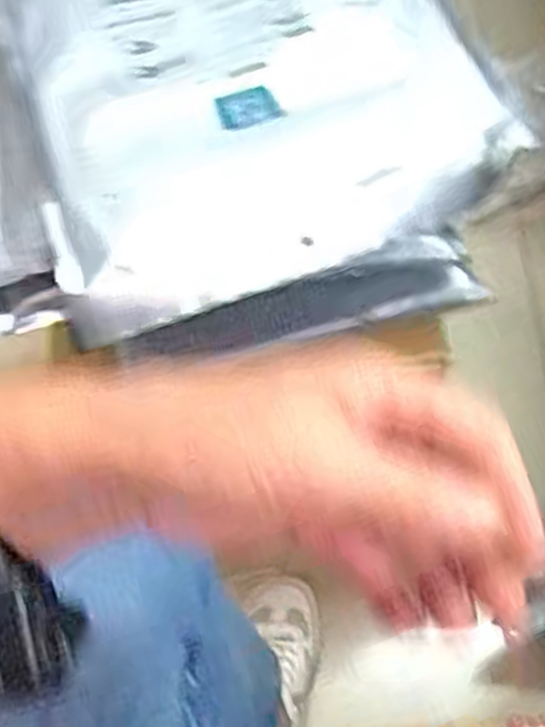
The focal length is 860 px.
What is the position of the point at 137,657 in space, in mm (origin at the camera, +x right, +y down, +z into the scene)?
(-58, 127, 372)

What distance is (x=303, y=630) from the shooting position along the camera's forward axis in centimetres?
77.5

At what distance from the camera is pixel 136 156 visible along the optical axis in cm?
55.7

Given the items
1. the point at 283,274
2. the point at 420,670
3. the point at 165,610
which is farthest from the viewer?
the point at 420,670

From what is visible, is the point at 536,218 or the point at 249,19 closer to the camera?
the point at 249,19

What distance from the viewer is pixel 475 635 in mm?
816

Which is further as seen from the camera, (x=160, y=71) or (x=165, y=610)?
(x=160, y=71)

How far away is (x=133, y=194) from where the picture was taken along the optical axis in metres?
0.547

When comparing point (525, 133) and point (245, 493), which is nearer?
point (245, 493)

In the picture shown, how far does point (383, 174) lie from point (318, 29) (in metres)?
0.145

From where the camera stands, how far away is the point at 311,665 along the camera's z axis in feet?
2.521

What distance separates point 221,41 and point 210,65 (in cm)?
2.7

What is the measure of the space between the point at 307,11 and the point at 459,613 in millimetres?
558

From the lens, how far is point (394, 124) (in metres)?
0.559

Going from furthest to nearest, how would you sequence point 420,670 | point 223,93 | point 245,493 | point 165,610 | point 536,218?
point 536,218 > point 420,670 > point 223,93 > point 165,610 > point 245,493

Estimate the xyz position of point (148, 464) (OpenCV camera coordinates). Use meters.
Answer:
(-0.036, 0.030, 0.252)

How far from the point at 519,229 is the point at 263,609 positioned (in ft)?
1.976

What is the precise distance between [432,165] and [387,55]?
0.100 m

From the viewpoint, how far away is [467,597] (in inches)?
32.47

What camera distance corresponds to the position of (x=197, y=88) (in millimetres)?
603

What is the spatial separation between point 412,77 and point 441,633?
0.519m

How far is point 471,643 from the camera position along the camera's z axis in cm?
81.4

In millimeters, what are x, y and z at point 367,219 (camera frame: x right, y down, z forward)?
(60, -91, 543)
